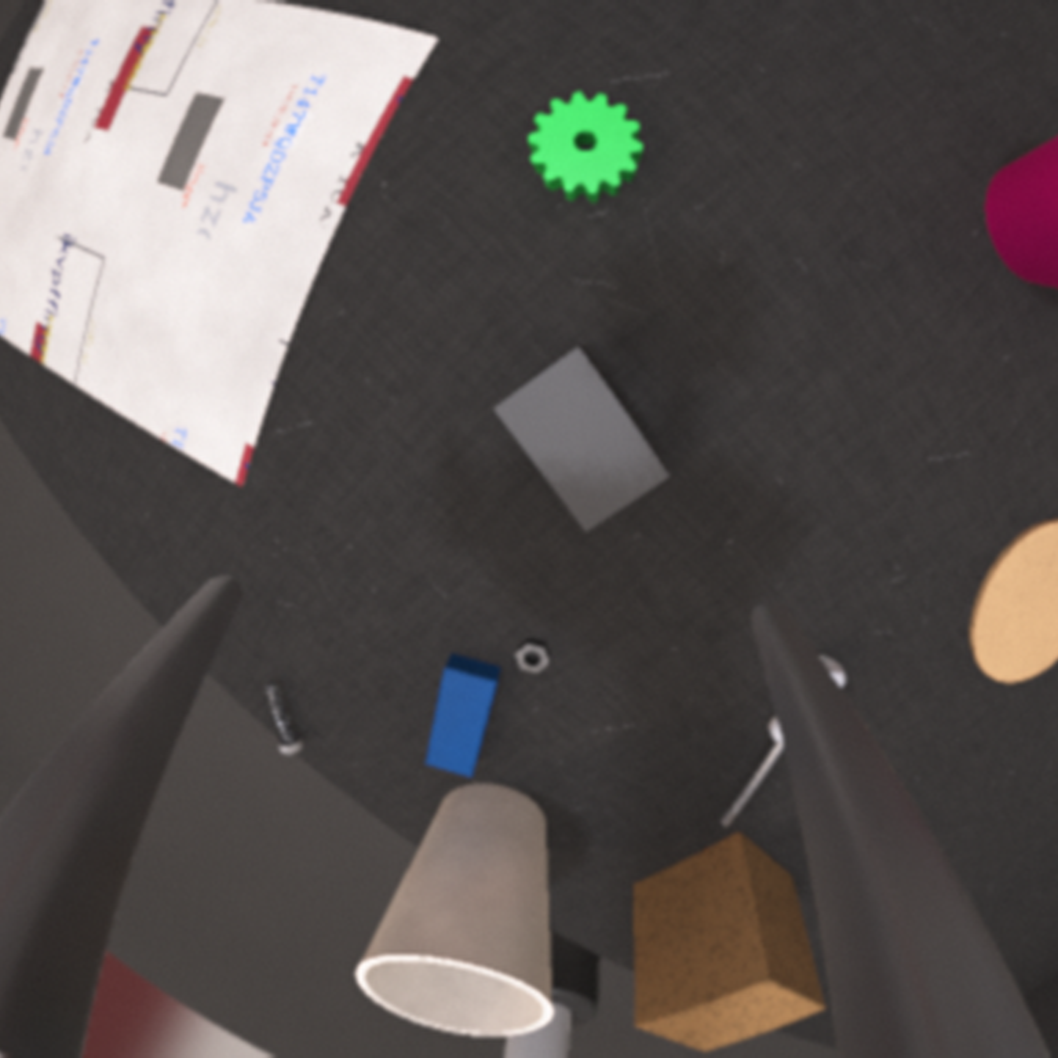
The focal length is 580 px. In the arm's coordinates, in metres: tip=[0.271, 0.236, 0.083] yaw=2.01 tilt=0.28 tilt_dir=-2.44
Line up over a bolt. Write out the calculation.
Bolt: pixel (290, 734)
Spot straight below the gripper: (541, 468)
Error right in the picture ≈ -0.131 m
Error up in the picture ≈ -0.157 m
Picture right, in the arm's axes = (cos(yaw), sin(yaw)) = (cos(2.01), sin(2.01)) = (-0.425, 0.905)
Picture up, in the arm's axes = (-sin(yaw), cos(yaw)) = (-0.905, -0.425)
Move = error right * picture right + error up * picture up = -0.131 * (-0.425, 0.905) + (-0.157) * (-0.905, -0.425) = (0.198, -0.052) m
Goal = tip + move = (0.271, 0.236) + (0.198, -0.052) = (0.469, 0.184) m
Length of the move = sqrt(0.198^2 + (-0.052)^2) = 0.205 m
Lined up before moving (within 0.02 m)? 0.205 >= 0.02, so no
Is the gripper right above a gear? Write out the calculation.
Gear: pixel (582, 130)
Spot straight below the gripper: (541, 468)
Error right in the picture ≈ 0.008 m
Error up in the picture ≈ 0.118 m
Picture right, in the arm's axes = (cos(yaw), sin(yaw)) = (cos(2.01), sin(2.01)) = (-0.425, 0.905)
Picture up, in the arm's axes = (-sin(yaw), cos(yaw)) = (-0.905, -0.425)
Move = error right * picture right + error up * picture up = 0.008 * (-0.425, 0.905) + 0.118 * (-0.905, -0.425) = (-0.110, -0.043) m
Goal = tip + move = (0.271, 0.236) + (-0.110, -0.043) = (0.161, 0.193) m
Length of the move = sqrt((-0.110)^2 + (-0.043)^2) = 0.118 m
Lined up (within 0.02 m)? 0.118 >= 0.02, so no
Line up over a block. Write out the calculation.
Block: pixel (582, 439)
Spot straight below the gripper: (541, 468)
Error right in the picture ≈ 0.014 m
Error up in the picture ≈ 0.010 m
Picture right, in the arm's axes = (cos(yaw), sin(yaw)) = (cos(2.01), sin(2.01)) = (-0.425, 0.905)
Picture up, in the arm's axes = (-sin(yaw), cos(yaw)) = (-0.905, -0.425)
Move = error right * picture right + error up * picture up = 0.014 * (-0.425, 0.905) + 0.010 * (-0.905, -0.425) = (-0.015, 0.008) m
Goal = tip + move = (0.271, 0.236) + (-0.015, 0.008) = (0.256, 0.244) m
Length of the move = sqrt((-0.015)^2 + 0.008^2) = 0.017 m
Lined up before moving (within 0.02 m)? 0.017 < 0.02, so yes
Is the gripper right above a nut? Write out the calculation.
Nut: pixel (533, 662)
Spot straight below the gripper: (541, 468)
Error right in the picture ≈ -0.003 m
Error up in the picture ≈ -0.095 m
Picture right, in the arm's axes = (cos(yaw), sin(yaw)) = (cos(2.01), sin(2.01)) = (-0.425, 0.905)
Picture up, in the arm's axes = (-sin(yaw), cos(yaw)) = (-0.905, -0.425)
Move = error right * picture right + error up * picture up = -0.003 * (-0.425, 0.905) + (-0.095) * (-0.905, -0.425) = (0.087, 0.038) m
Goal = tip + move = (0.271, 0.236) + (0.087, 0.038) = (0.358, 0.274) m
Length of the move = sqrt(0.087^2 + 0.038^2) = 0.095 m
Lined up (within 0.02 m)? 0.095 >= 0.02, so no
